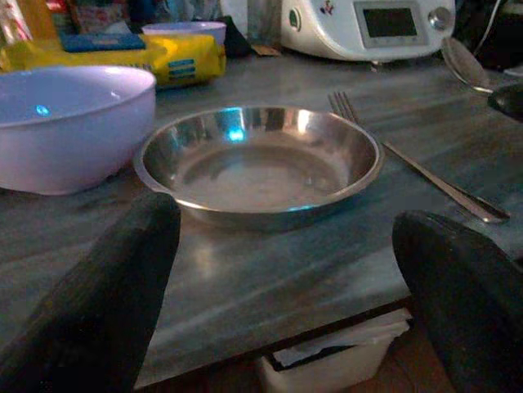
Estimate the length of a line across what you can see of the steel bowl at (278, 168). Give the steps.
Physical size ≈ 14.2 cm
Endpoints: (136, 168), (379, 168)
Size in the image = 379 − 136 = 243 px
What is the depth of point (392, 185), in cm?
22.4
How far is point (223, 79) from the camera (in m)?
0.470
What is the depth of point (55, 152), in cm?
18.1
